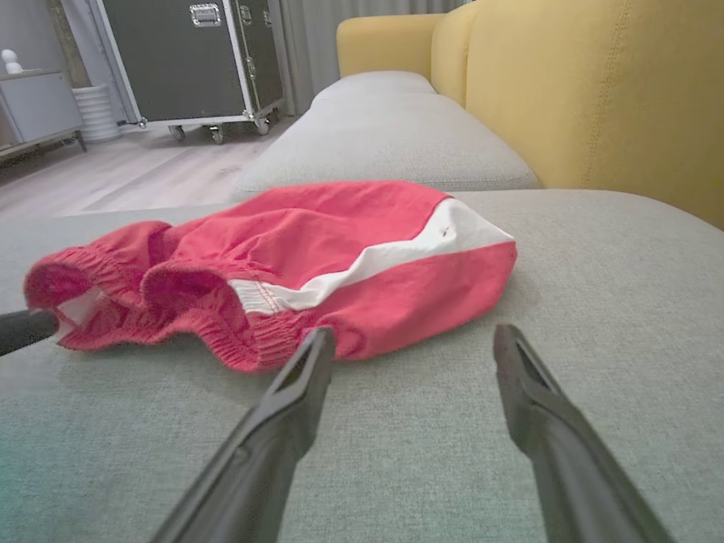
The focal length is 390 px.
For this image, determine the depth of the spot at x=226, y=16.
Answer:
7.9 ft
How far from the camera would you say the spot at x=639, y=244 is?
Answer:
1.1 ft
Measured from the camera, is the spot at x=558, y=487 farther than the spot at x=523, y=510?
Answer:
no
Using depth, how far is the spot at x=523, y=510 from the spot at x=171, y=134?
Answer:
11.6 ft
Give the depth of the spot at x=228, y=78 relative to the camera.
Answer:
8.4 ft
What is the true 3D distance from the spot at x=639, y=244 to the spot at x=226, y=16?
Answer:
8.9 ft
